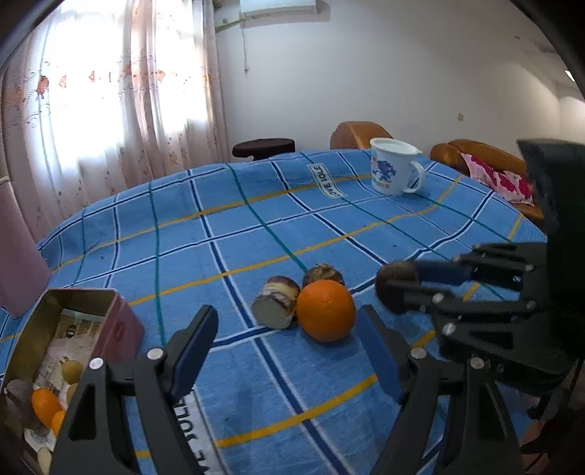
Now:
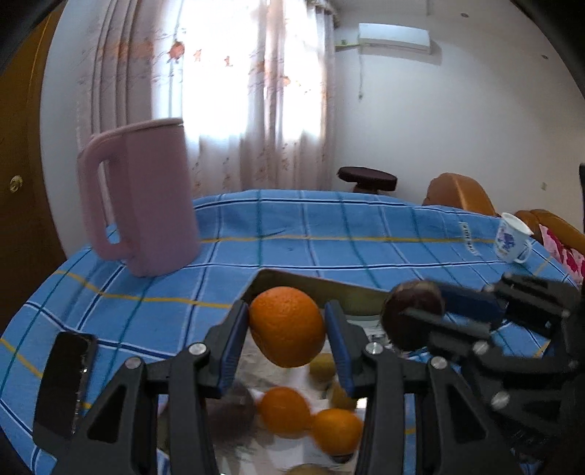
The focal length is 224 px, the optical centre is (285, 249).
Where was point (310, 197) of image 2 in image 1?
[122, 197]
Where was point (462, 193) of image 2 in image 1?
[359, 138]
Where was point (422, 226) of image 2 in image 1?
[247, 185]
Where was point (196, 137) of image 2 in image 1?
[74, 161]
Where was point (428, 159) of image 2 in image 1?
[326, 115]
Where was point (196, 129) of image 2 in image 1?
[73, 155]
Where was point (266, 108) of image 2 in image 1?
[140, 109]
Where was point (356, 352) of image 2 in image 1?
on the gripper
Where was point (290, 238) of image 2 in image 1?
[104, 246]
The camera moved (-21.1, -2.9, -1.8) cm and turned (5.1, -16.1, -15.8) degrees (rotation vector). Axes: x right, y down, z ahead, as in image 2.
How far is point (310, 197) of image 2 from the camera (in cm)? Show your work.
In image 1: (122, 197)
Lens distortion: too large to triangulate
Depth ≈ 41.4 cm
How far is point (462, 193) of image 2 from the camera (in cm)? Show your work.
In image 1: (359, 138)
Lens distortion: too large to triangulate
Depth ≈ 107.1 cm
